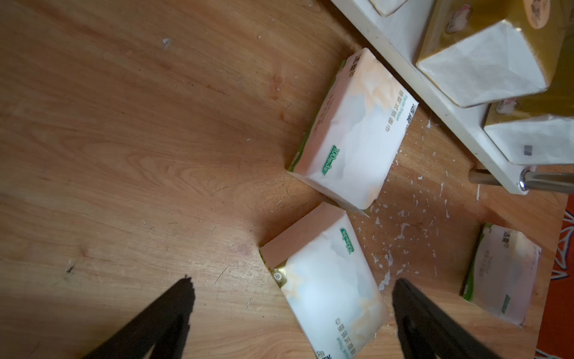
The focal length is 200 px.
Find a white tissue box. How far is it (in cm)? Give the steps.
Location: (314, 258)
Edges: (290, 306), (367, 263)
Apparent size = sqrt((367 - 290)^2 + (306 - 263)^2) = 88 px
Real size: about 8.6 cm
Depth = focal length * real size / apparent size = 200 * 8.6 / 88 = 19.5 cm
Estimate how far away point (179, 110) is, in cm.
18.5
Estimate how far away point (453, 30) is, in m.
0.167
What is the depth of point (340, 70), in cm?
22.5
